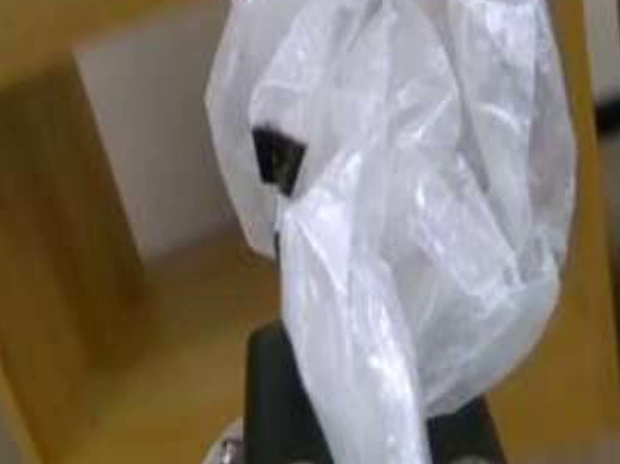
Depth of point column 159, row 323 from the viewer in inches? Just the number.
38.7
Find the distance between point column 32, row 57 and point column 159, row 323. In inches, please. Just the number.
16.6
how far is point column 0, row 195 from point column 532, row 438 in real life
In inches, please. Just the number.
22.2
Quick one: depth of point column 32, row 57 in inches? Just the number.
24.1
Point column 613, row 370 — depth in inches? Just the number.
26.4
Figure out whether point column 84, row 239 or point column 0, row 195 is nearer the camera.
point column 0, row 195
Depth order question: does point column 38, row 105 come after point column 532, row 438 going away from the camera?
yes
